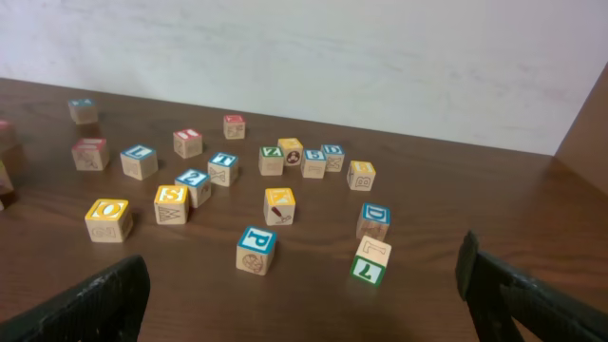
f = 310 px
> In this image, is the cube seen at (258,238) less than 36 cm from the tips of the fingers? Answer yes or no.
Yes
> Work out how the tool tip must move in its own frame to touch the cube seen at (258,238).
4.0 cm to the left, 10.7 cm down, 16.2 cm forward
